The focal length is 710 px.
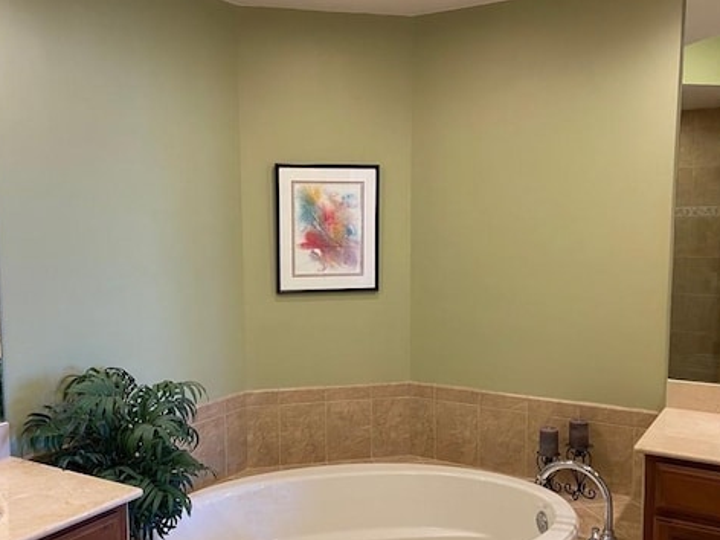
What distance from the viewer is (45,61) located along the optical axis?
2.32m

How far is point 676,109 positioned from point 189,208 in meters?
1.93

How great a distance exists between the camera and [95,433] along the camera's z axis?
2222 mm

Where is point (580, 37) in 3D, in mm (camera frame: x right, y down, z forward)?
(887, -935, 2929)

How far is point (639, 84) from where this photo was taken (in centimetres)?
282

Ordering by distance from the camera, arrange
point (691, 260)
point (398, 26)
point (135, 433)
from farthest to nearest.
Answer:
1. point (398, 26)
2. point (691, 260)
3. point (135, 433)

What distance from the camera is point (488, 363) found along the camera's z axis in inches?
126

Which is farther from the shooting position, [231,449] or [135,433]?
[231,449]

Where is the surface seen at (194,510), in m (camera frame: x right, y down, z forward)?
(-0.65, 0.94, 2.73)

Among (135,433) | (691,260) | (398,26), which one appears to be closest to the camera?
(135,433)

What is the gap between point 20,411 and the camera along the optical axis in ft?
7.34

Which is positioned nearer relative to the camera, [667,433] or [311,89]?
[667,433]

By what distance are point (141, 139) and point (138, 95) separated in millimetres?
161

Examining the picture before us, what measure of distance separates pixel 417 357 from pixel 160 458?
1516 millimetres

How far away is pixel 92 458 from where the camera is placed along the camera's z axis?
2.18 m

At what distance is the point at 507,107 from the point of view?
122 inches

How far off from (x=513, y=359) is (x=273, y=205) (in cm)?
127

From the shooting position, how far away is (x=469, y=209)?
322 centimetres

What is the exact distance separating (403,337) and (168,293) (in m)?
1.15

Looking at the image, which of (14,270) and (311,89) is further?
(311,89)

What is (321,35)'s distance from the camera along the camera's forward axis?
321cm

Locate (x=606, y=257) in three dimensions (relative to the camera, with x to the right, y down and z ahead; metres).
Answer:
(1.00, -0.05, 2.91)

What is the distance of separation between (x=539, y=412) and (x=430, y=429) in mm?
539
